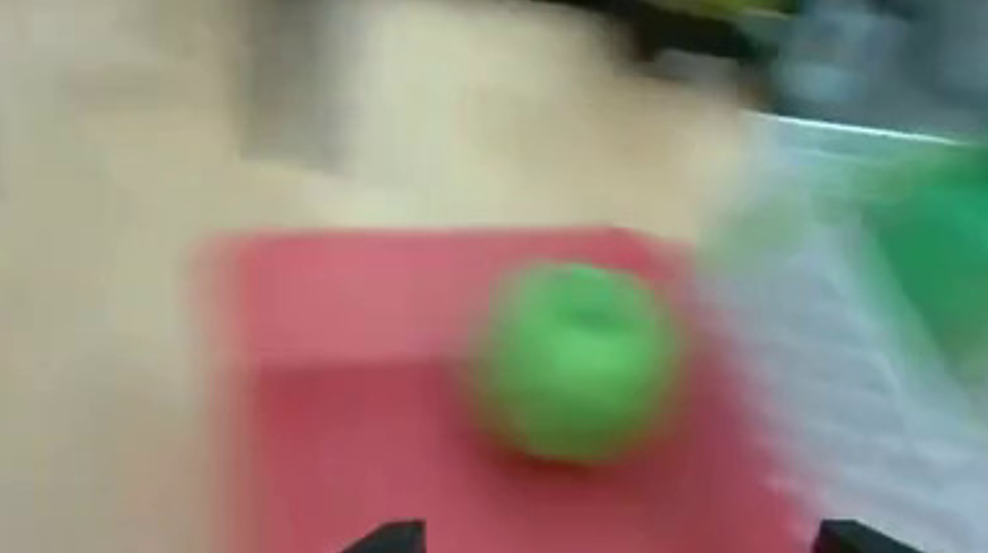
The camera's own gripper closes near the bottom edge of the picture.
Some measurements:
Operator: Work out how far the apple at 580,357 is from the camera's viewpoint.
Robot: 30.0 cm
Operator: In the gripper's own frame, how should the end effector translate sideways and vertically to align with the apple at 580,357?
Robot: right by 0.4 cm, down by 3.4 cm
